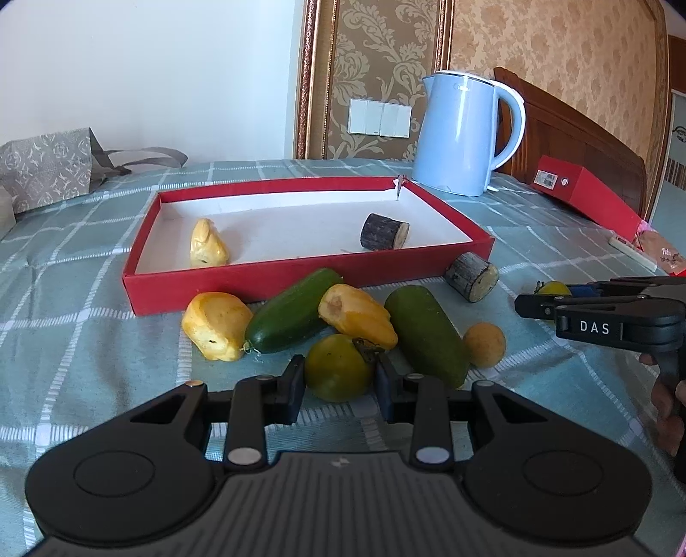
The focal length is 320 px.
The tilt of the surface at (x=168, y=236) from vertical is 86 deg.
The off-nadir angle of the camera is 58 deg.
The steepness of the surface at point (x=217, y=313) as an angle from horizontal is 26 deg.
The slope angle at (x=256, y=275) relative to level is 83 deg.
